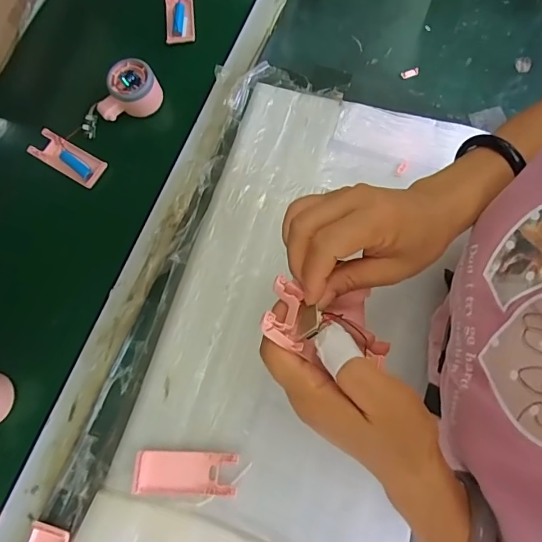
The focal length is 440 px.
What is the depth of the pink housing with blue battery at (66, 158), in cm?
56.6
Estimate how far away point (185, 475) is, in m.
0.448
